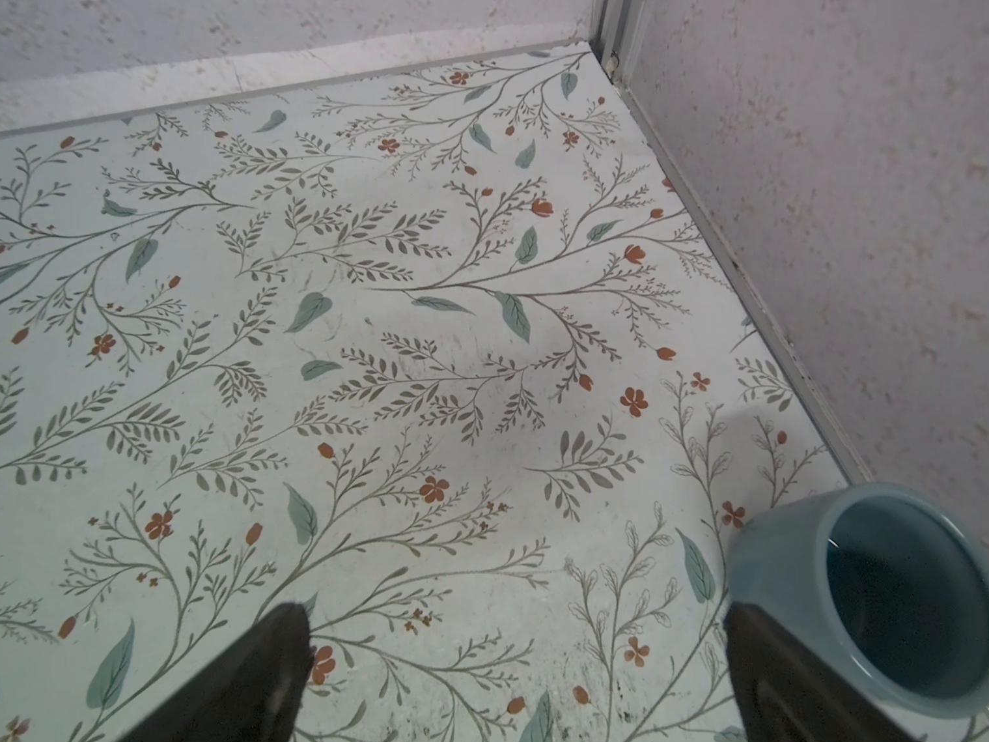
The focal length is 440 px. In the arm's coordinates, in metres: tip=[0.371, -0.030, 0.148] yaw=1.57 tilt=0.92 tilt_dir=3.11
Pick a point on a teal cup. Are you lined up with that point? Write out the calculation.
Teal cup: pixel (874, 597)
Where the gripper would land, going straight down: (508, 623)
Error right in the image ≈ 0.184 m
Error up in the image ≈ 0.012 m
Image right, in the arm's axes = (cos(yaw), sin(yaw)) = (cos(1.57), sin(1.57)) = (0.001, 1.000)
Image up, in the arm's axes = (-sin(yaw), cos(yaw)) = (-1.000, 0.001)
Move = error right × image right + error up × image up = 0.184 × (0.001, 1.000) + 0.012 × (-1.000, 0.001) = (-0.012, 0.184) m
New position = tip + move = (0.371, -0.030) + (-0.012, 0.184) = (0.359, 0.154) m
Length of the move = √((-0.012)² + 0.184²) = 0.184 m
Lined up (within 0.02 m)? 0.184 ≥ 0.02, so no
